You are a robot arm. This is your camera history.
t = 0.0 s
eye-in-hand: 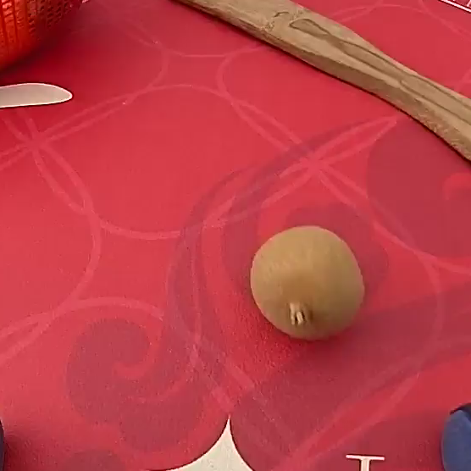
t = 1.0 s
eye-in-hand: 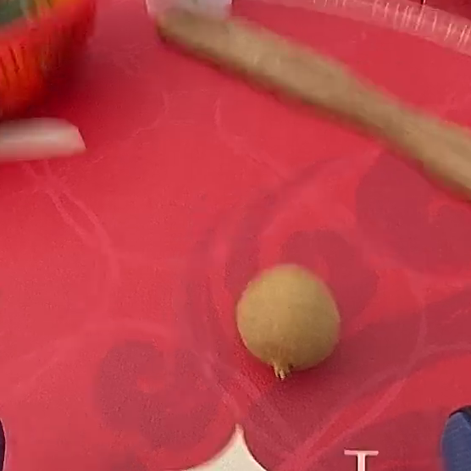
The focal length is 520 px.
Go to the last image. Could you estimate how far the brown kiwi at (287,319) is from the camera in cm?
Approx. 12.6 centimetres

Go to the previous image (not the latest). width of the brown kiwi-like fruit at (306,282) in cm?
Approx. 2.5 centimetres

